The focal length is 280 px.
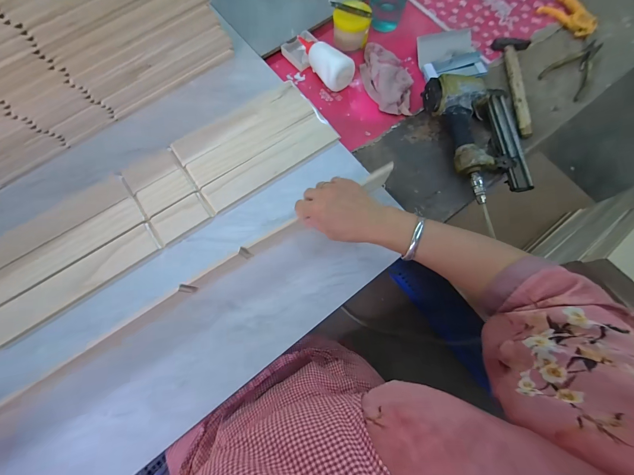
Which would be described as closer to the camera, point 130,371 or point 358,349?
point 130,371

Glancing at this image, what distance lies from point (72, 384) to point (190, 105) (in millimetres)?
509

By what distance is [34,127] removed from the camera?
0.471 m

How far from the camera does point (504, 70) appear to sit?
0.596 meters

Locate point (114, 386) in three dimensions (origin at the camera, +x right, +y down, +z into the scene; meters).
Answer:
(-0.298, 0.220, 0.406)

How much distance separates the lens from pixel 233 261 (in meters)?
0.451

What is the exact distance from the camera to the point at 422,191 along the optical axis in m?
0.512

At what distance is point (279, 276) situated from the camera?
1.504ft

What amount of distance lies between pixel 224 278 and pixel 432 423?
13.45 inches

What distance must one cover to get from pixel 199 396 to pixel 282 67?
65.6 cm

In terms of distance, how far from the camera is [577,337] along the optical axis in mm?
207

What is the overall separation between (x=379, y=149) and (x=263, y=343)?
1.355ft

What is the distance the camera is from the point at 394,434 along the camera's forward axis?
0.223m

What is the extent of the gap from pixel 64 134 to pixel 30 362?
0.393m

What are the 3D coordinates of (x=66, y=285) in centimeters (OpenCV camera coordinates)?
(-40.9, 7.8, 45.1)

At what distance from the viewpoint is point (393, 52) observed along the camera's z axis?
623 millimetres

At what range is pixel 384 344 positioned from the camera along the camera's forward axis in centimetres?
98.4

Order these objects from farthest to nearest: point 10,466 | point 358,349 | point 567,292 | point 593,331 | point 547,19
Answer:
point 358,349, point 547,19, point 10,466, point 567,292, point 593,331

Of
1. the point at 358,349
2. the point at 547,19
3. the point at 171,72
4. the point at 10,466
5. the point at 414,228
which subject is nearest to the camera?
the point at 414,228

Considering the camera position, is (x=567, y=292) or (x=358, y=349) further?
(x=358, y=349)

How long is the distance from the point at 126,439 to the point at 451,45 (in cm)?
92.6

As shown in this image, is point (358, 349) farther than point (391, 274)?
No

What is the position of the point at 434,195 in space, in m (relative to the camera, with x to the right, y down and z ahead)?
(0.216, -0.077, 0.504)
